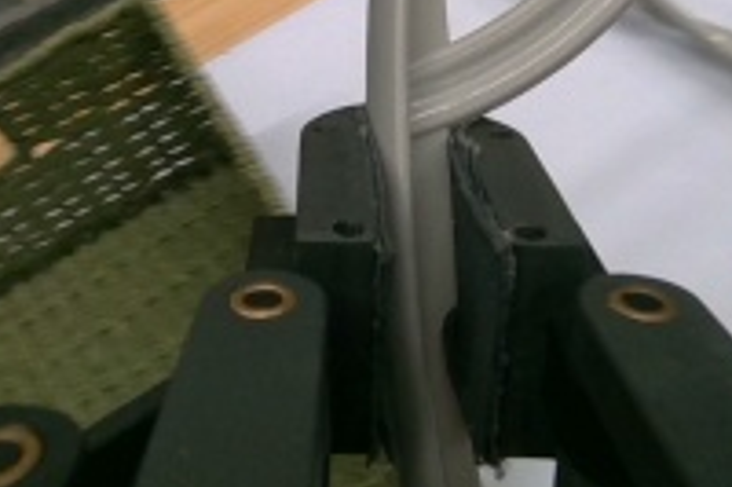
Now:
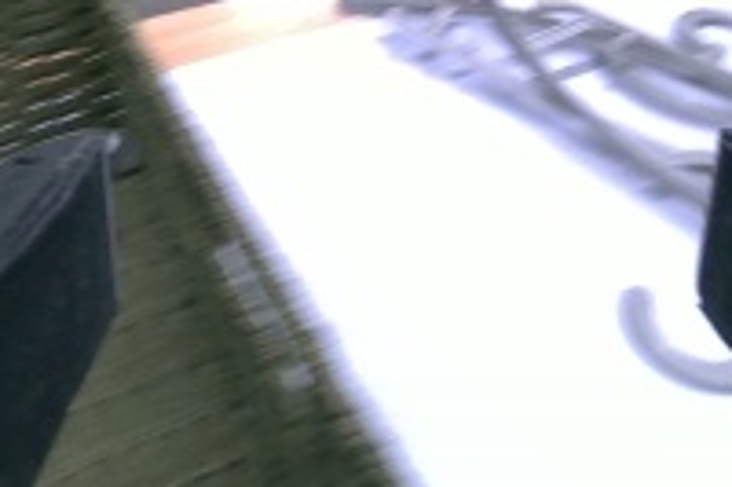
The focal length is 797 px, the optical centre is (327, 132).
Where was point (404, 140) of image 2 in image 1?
hidden
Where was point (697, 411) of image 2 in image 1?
out of view
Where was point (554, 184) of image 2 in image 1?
[661, 111]
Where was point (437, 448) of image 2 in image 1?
hidden
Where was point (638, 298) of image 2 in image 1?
out of view
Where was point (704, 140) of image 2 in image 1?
out of view
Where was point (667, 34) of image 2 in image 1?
out of view
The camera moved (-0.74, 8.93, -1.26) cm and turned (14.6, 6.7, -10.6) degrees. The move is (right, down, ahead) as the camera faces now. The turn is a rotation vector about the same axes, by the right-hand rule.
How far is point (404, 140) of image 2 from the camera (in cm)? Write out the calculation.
Match in image 1: hidden, so can't triangulate
Depth ≈ 43.2 cm
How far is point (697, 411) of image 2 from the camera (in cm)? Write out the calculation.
Match in image 1: out of view, so can't triangulate
Depth ≈ 30.6 cm
